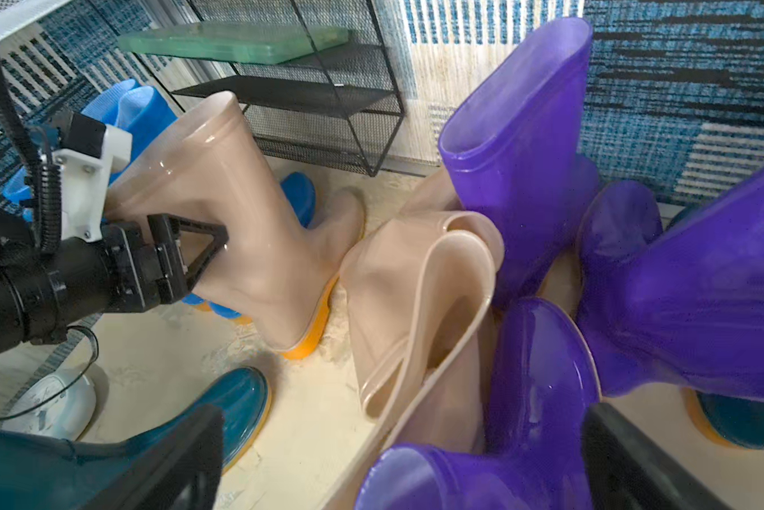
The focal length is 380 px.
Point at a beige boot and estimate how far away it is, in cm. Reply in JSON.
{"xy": [202, 174], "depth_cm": 32.6}
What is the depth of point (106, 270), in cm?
27.8
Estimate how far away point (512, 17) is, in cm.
43.5
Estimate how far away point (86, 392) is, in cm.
49.6
